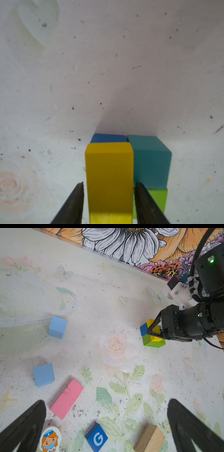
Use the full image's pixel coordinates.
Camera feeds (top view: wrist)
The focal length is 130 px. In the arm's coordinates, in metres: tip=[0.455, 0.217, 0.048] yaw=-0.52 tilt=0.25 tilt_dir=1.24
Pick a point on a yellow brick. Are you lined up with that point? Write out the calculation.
Yellow brick: at (109, 174)
Where the gripper would land: (108, 190)
Error right in the image ≈ 0.002 m
Error up in the image ≈ 0.019 m
Image right, in the arm's axes = (cos(yaw), sin(yaw)) = (cos(-0.52), sin(-0.52)) = (0.868, -0.497)
Image up, in the arm's axes = (-sin(yaw), cos(yaw)) = (0.497, 0.868)
Move = error right × image right + error up × image up = 0.002 × (0.868, -0.497) + 0.019 × (0.497, 0.868) = (0.011, 0.015) m
Goal = tip + move = (0.455, 0.217) + (0.011, 0.015) = (0.466, 0.232) m
Length of the move = √(0.011² + 0.015²) = 0.019 m
Lined up (within 0.02 m)? 0.019 < 0.02, so yes
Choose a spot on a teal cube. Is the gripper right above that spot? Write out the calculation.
Teal cube: at (150, 158)
Where the gripper would land: (108, 190)
Error right in the image ≈ 0.032 m
Error up in the image ≈ 0.023 m
Image right, in the arm's axes = (cos(yaw), sin(yaw)) = (cos(-0.52), sin(-0.52)) = (0.868, -0.497)
Image up, in the arm's axes = (-sin(yaw), cos(yaw)) = (0.497, 0.868)
Move = error right × image right + error up × image up = 0.032 × (0.868, -0.497) + 0.023 × (0.497, 0.868) = (0.039, 0.004) m
Goal = tip + move = (0.455, 0.217) + (0.039, 0.004) = (0.494, 0.221) m
Length of the move = √(0.039² + 0.004²) = 0.039 m
Lined up (within 0.02 m)? 0.039 ≥ 0.02, so no
